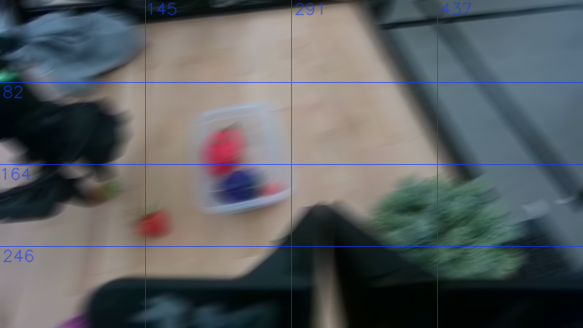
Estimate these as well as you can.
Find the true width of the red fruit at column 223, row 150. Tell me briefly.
For the red fruit at column 223, row 150, the width is 0.054 m.
